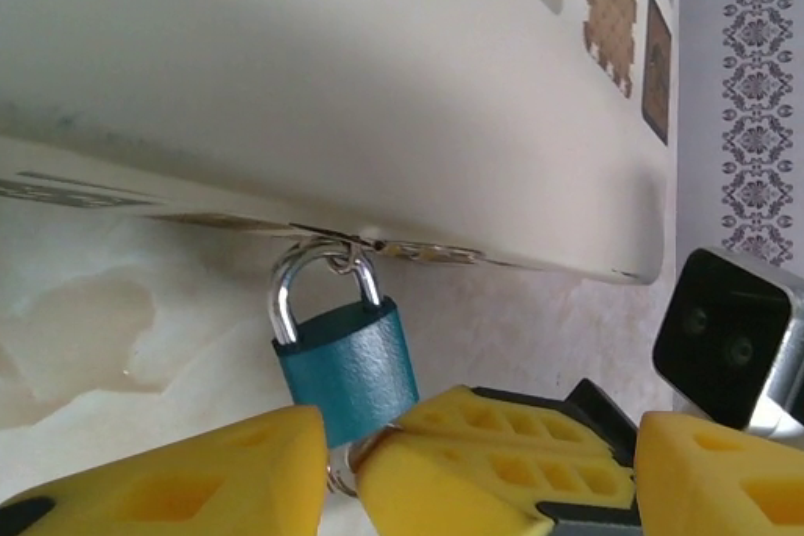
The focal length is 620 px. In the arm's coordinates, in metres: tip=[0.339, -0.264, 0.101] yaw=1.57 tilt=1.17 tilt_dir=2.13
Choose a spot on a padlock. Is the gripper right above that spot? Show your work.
Padlock: pixel (346, 358)
Where the gripper would land: (129, 381)
Offset right in the picture ≈ 0.010 m
Offset up in the picture ≈ 0.008 m
Picture right, in the arm's axes = (cos(yaw), sin(yaw)) = (cos(1.57), sin(1.57)) = (0.001, 1.000)
Picture up, in the arm's axes = (-sin(yaw), cos(yaw)) = (-1.000, 0.001)
Move = offset right × picture right + offset up × picture up = 0.010 × (0.001, 1.000) + 0.008 × (-1.000, 0.001) = (-0.008, 0.010) m
New position = tip + move = (0.339, -0.264) + (-0.008, 0.010) = (0.331, -0.254) m
Length of the move = √((-0.008)² + 0.010²) = 0.013 m
Lined up (within 0.02 m)? 0.013 < 0.02, so yes
